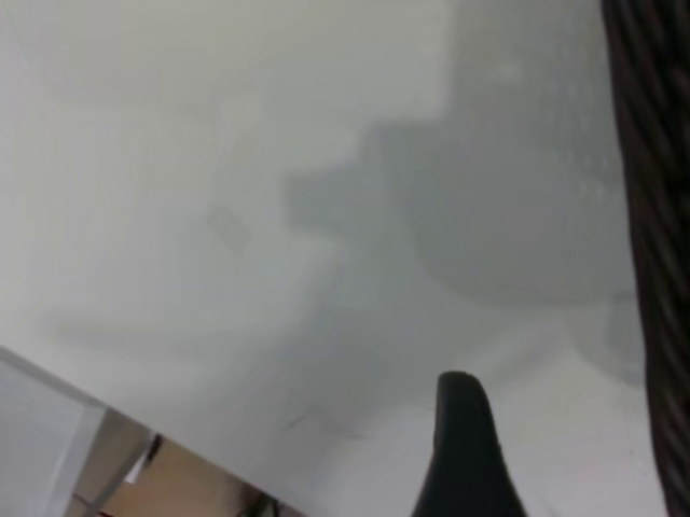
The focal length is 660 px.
Give me the range from the camera to the surface at 654,439. [inches] -> 9.9
Estimate the distance from the camera to the surface at 90,223. [inches] -> 10.1
What's the depth of the surface at 645,338 in this frame (inches)? -> 9.4
In the actual world, the surface at 169,56 is how far from the surface at 10,152 (inches)? -> 2.9
What's the depth of the surface at 511,394 in this frame (inches)? -> 10.0
Give me the range from the camera to the surface at 169,56. [inches] -> 9.2
Tell me how far into the scene the surface at 10,152 sits, measured from the camera. [inches] -> 9.9
